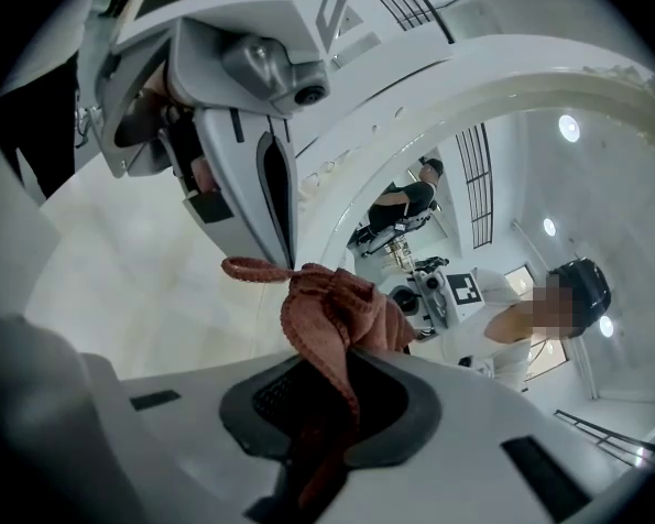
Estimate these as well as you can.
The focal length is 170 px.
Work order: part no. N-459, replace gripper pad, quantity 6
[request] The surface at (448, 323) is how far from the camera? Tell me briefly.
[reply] Maybe 0.202 m.
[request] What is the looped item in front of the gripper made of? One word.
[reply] Fabric
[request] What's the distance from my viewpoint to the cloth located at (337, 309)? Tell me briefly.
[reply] Around 0.100 m.
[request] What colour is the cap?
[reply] Black or very dark
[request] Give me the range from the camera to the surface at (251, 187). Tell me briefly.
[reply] Approximately 0.067 m.
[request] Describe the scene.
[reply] A wrist or gripper camera looks into a bright, mostly white room, with a gripper near a reddish-brown cloth that has a loop. A large round mirror reflects a person in a dark cap, whose face is blurred, along with some equipment. Ceiling lights and dark rails can be seen too.
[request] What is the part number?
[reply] The part number is N-459.
